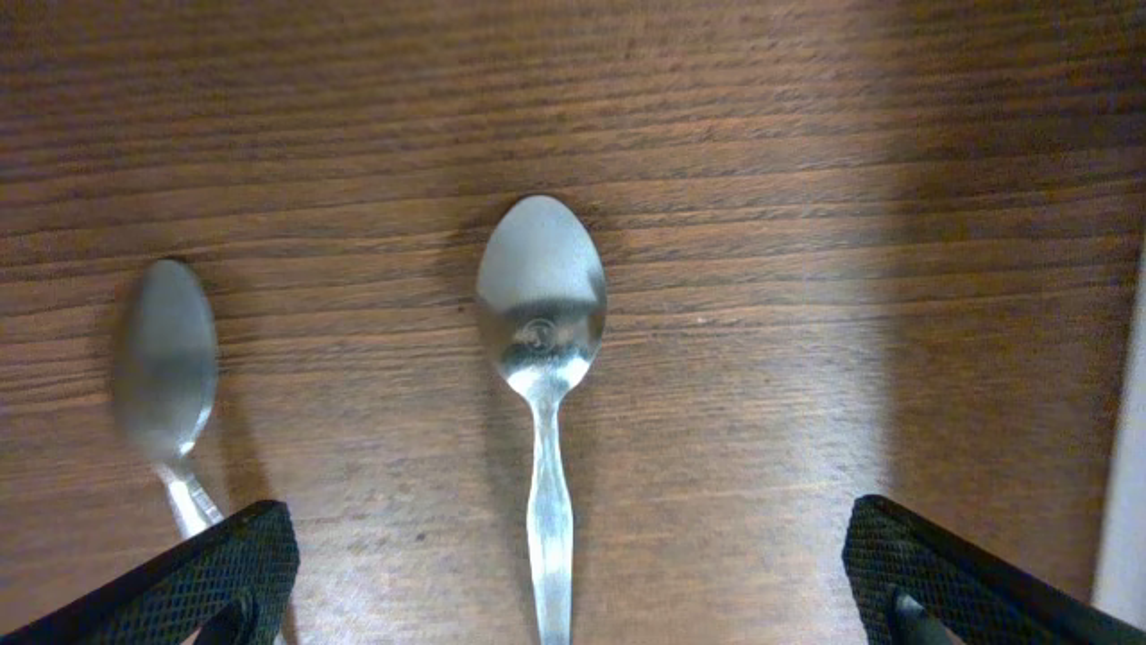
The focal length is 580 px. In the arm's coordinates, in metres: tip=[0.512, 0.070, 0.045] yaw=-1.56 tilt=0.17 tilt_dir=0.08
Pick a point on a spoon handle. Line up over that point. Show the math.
Spoon handle: at (550, 511)
Where the gripper would land: (572, 405)
Error right in the image: about -0.005 m
Error up in the image: about -0.027 m
Image right, in the arm's axes = (cos(yaw), sin(yaw)) = (cos(-1.56), sin(-1.56)) = (0.011, -1.000)
Image up, in the arm's axes = (-sin(yaw), cos(yaw)) = (1.000, 0.011)
Move = error right * image right + error up * image up = -0.005 * (0.011, -1.000) + (-0.027) * (1.000, 0.011) = (-0.027, 0.005) m
Target = tip + move = (0.512, 0.070) + (-0.027, 0.005) = (0.485, 0.075) m
Distance to move = sqrt((-0.027)^2 + 0.005^2) = 0.027 m
Lined up before the move (within 0.02 m)? 0.027 >= 0.02, so no
